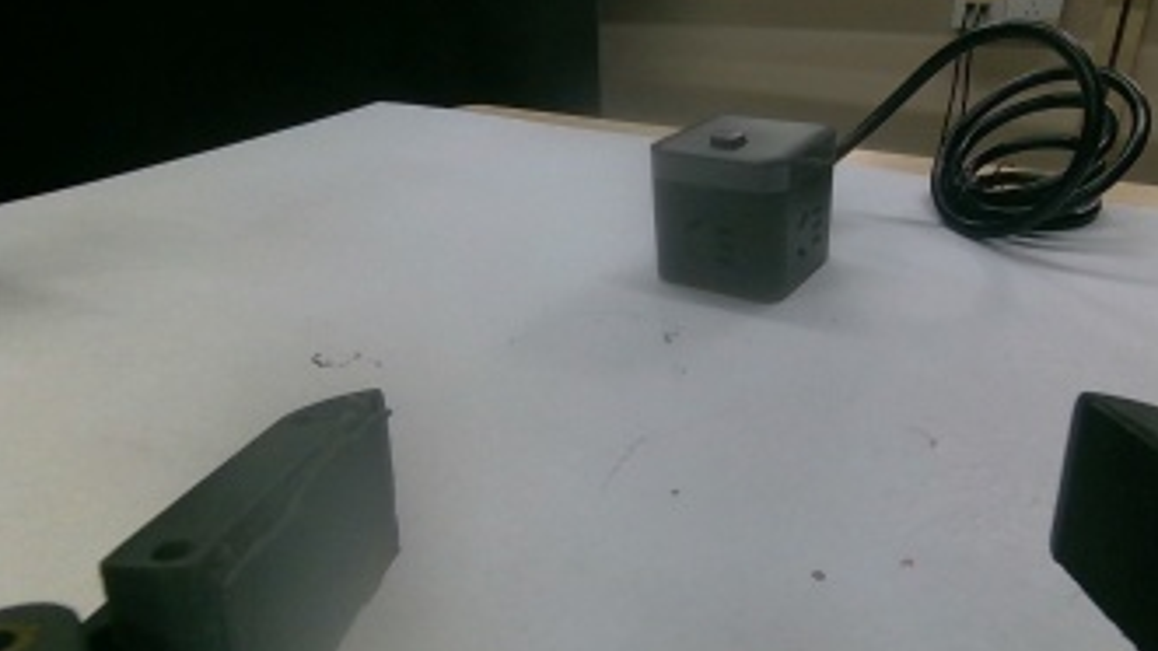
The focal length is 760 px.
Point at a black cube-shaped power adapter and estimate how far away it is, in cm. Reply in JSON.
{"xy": [743, 169], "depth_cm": 27.8}
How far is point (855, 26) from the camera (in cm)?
141.6
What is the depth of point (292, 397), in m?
0.26
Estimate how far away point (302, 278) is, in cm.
35.1
